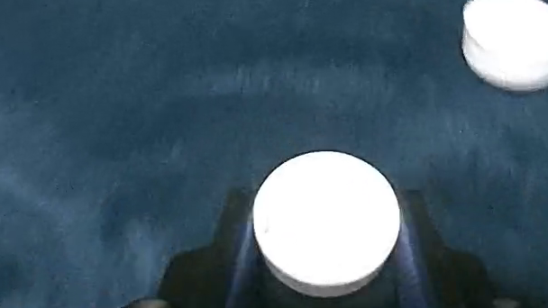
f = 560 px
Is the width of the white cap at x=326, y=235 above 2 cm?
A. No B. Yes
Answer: B
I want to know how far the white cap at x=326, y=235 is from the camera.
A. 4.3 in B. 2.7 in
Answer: A
